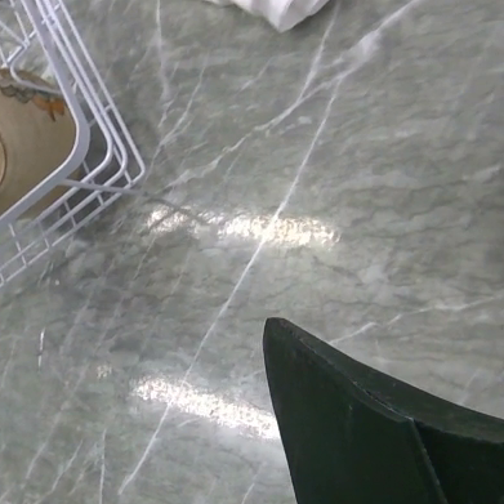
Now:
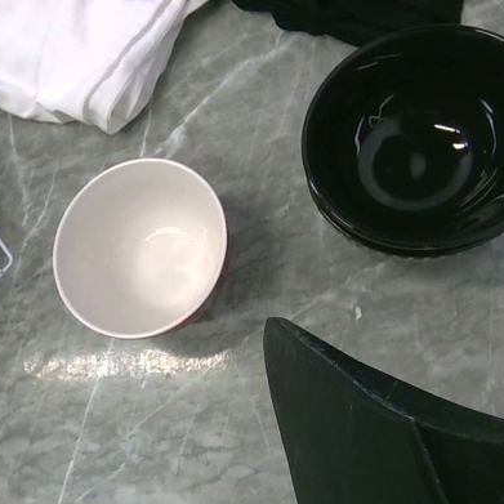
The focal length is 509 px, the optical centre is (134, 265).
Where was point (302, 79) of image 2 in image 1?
out of view
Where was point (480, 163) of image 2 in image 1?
out of view
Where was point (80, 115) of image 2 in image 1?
[248, 3]
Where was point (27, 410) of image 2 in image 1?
[141, 327]
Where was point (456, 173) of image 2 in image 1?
out of view
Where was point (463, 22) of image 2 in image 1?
out of view
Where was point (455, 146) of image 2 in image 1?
out of view
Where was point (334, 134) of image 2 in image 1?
out of view
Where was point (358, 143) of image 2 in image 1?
out of view
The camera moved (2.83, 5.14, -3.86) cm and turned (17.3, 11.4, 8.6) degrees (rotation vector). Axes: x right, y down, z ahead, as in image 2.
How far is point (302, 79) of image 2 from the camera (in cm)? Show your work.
Match in image 1: out of view, so can't triangulate
Estimated depth ≈ 36.5 cm
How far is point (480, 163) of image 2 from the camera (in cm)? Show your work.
Match in image 1: out of view, so can't triangulate
Estimated depth ≈ 26.2 cm
